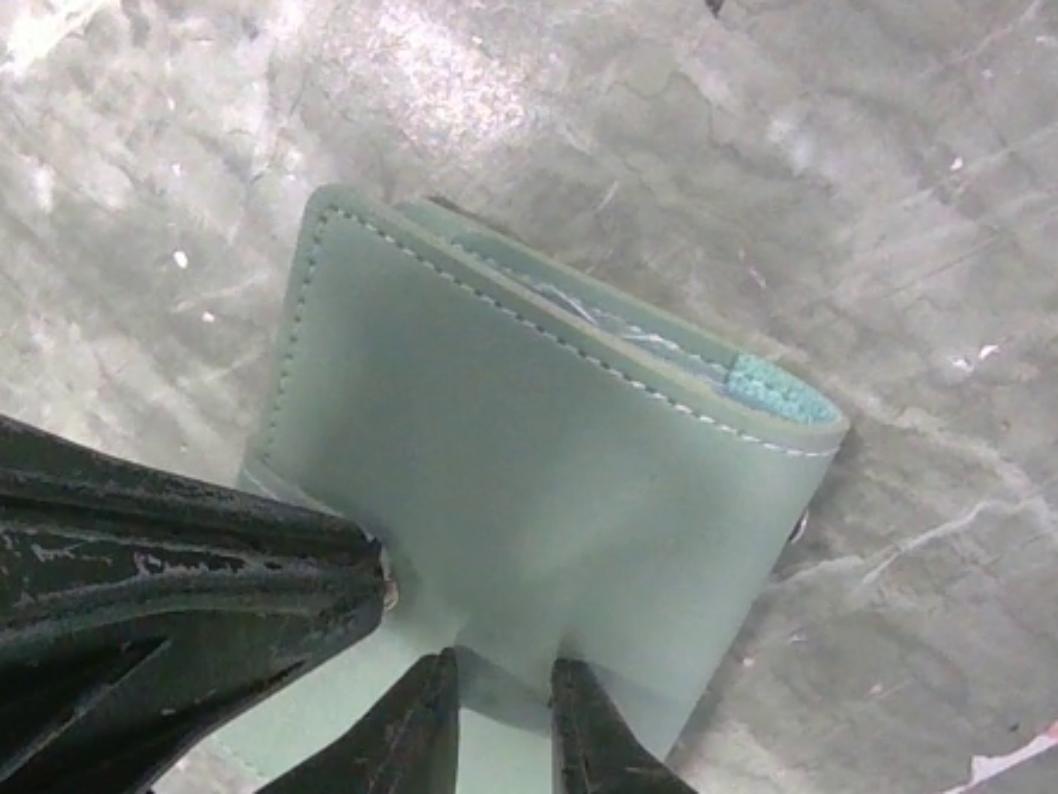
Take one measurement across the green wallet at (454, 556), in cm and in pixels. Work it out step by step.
Real span ≈ 7.6 cm
Edges: (249, 454), (706, 682)
Span in the image = √((706 − 249)² + (682 − 454)²) = 511 px
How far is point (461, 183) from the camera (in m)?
0.155
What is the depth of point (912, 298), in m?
0.132
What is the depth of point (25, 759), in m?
0.106
